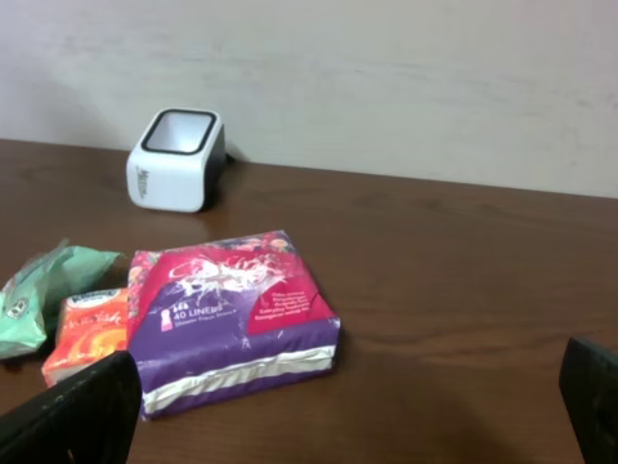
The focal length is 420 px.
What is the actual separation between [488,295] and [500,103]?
0.934ft

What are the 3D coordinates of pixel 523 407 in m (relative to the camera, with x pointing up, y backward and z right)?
(-0.123, -0.279, 0.149)

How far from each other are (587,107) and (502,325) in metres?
0.35

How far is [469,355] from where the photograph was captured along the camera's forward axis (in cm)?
32.0

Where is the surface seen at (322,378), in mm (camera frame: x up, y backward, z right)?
(-105, -299, 10)

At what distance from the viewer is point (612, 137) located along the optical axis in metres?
0.53

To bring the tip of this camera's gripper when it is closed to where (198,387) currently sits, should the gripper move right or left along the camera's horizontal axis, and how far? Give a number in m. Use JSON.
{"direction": "left", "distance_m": 0.073}

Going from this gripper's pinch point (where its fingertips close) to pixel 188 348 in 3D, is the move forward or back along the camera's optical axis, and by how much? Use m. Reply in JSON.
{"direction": "forward", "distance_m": 0.156}

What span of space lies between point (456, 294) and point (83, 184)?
0.47 m

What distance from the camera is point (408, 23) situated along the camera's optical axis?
19.69 inches

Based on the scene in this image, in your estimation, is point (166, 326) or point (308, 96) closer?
point (166, 326)

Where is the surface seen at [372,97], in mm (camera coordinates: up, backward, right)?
(180, -553, 86)

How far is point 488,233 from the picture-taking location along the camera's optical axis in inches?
18.79

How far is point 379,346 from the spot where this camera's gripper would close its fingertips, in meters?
0.24

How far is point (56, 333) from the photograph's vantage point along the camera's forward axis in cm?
28.5

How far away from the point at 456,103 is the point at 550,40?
130 mm

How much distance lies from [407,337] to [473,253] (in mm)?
158

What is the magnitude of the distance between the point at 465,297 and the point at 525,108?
302mm

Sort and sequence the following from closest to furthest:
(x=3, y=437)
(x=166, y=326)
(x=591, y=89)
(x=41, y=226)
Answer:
(x=3, y=437)
(x=166, y=326)
(x=41, y=226)
(x=591, y=89)

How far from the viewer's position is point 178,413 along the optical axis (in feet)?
0.90

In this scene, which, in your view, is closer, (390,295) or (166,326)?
(166,326)

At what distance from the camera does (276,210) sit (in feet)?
1.68

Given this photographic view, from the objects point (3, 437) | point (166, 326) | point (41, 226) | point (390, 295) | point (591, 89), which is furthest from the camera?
point (591, 89)

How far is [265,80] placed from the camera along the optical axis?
1.848 ft

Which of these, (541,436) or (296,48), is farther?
(296,48)

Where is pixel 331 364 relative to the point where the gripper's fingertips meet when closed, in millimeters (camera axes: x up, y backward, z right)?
(-56, -192, 9)

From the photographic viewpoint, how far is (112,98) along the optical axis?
0.61 meters
